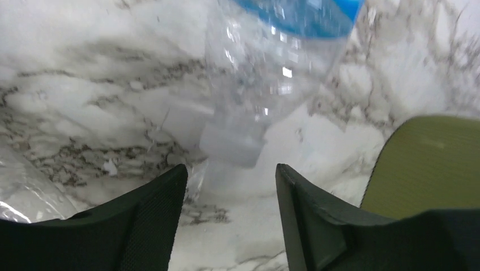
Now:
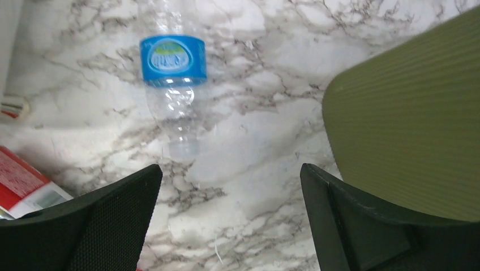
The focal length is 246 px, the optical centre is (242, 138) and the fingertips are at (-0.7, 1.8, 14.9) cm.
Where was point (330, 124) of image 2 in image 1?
[377, 170]
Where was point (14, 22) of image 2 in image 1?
out of view
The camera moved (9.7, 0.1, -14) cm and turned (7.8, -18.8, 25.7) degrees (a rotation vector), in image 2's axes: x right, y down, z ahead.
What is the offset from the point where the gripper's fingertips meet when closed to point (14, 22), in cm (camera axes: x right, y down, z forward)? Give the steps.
Same point in image 1: out of view, so can't triangulate
Depth ≈ 19.3 cm
Right of the camera = (x - centre x) × depth / focal length = (14 - 242) × 19.3 / 246 = -17.9 cm
Down from the camera = (y - centre y) × depth / focal length = (22 - 138) × 19.3 / 246 = -9.1 cm
Offset = (right, down, depth) - fingertips = (-17.9, -9.1, 19.3) - (-0.7, 1.8, 14.9) = (-17.2, -10.9, 4.4) cm
If I closed now, would that point be between the fingertips? no
